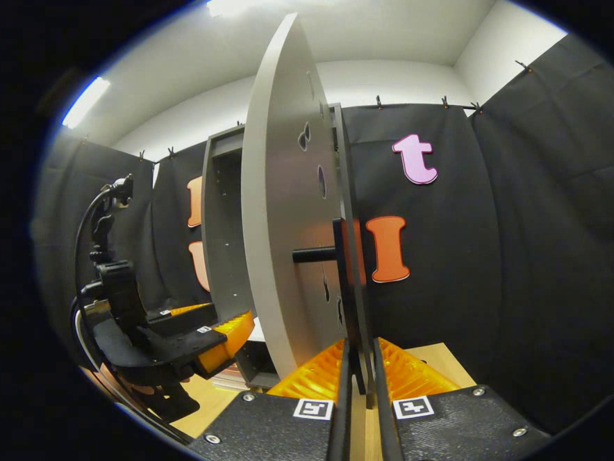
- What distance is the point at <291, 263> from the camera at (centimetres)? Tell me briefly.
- Close to 16.6 centimeters.
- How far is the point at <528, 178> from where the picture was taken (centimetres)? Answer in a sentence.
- It's about 56.2 centimeters away.
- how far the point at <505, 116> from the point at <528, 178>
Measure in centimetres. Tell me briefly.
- About 39.3 centimeters, straight-line.
